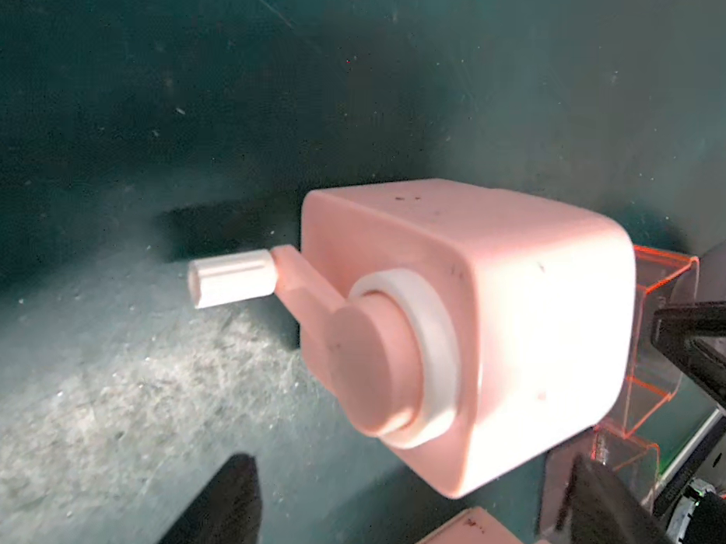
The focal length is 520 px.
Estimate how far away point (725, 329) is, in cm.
20.1
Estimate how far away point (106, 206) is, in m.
0.126
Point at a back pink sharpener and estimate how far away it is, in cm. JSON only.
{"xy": [455, 293], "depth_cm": 10.6}
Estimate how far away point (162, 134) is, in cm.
13.2
